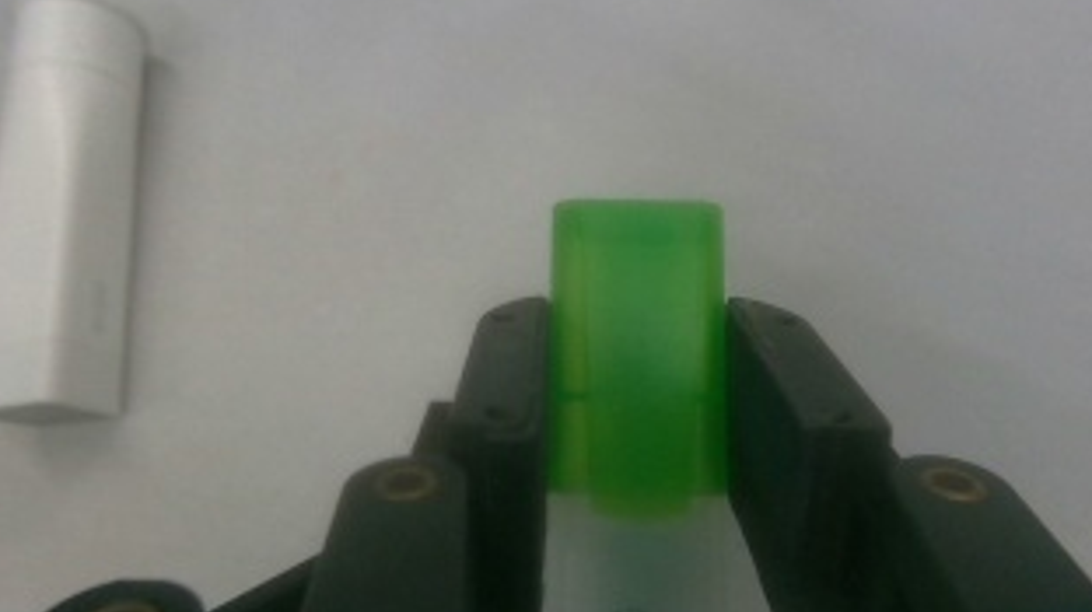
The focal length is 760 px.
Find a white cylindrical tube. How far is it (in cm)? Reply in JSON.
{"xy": [47, 333], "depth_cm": 13.5}
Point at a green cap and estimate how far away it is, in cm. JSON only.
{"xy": [638, 250], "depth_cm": 8.7}
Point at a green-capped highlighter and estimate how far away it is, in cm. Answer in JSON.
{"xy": [638, 515], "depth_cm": 8.5}
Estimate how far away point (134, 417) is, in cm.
15.0
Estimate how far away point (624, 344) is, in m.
0.087
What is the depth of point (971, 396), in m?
0.132
